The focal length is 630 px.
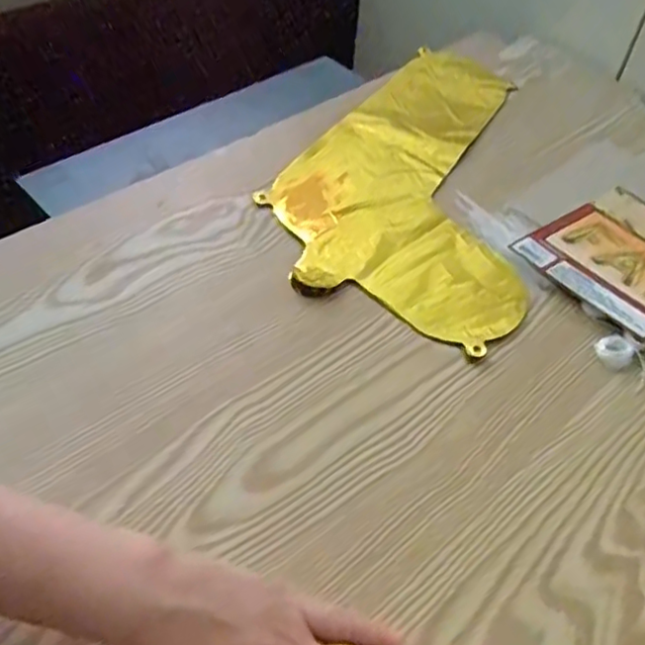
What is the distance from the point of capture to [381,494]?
39.2cm

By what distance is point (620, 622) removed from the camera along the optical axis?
35.0 centimetres

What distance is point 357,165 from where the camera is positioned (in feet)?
1.983

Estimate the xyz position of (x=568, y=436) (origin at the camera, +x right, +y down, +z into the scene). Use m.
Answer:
(0.167, 0.078, 0.430)

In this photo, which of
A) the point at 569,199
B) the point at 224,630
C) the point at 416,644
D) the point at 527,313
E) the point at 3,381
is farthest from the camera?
the point at 569,199

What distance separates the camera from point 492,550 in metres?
0.373

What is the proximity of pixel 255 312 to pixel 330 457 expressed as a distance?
0.433 ft

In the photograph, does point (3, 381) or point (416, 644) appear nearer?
point (416, 644)

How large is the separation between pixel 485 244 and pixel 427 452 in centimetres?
21.6

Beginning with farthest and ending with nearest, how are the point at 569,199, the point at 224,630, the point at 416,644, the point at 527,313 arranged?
the point at 569,199
the point at 527,313
the point at 416,644
the point at 224,630

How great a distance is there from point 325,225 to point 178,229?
0.127 m

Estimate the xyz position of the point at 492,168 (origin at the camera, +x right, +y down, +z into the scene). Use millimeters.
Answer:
(167, -151, 623)

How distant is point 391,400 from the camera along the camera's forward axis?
440mm

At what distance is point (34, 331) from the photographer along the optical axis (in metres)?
0.454

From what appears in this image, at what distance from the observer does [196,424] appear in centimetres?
41.5

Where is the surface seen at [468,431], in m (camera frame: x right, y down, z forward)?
(0.098, 0.074, 0.426)

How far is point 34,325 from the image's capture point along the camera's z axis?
45.6 centimetres

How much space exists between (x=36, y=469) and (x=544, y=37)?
776 mm

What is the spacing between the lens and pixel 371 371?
0.455 m

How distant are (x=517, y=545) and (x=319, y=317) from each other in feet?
0.693

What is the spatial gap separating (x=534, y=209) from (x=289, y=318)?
0.264 meters

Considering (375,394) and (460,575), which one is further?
(375,394)

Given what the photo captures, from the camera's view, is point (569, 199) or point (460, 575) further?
point (569, 199)
